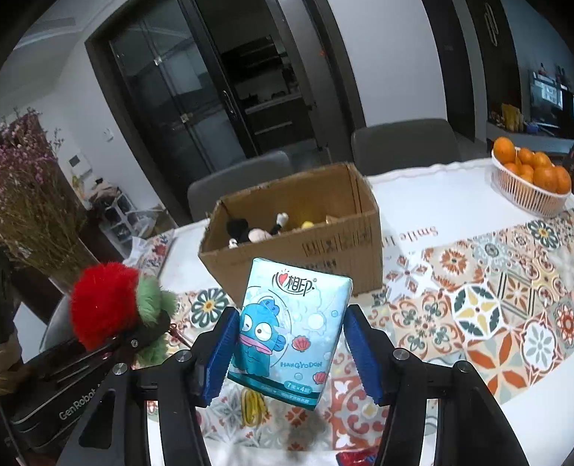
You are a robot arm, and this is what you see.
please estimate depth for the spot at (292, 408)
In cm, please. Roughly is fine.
Roughly 23 cm.
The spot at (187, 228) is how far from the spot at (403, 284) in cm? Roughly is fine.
Roughly 65 cm.
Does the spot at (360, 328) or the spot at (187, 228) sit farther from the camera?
The spot at (187, 228).
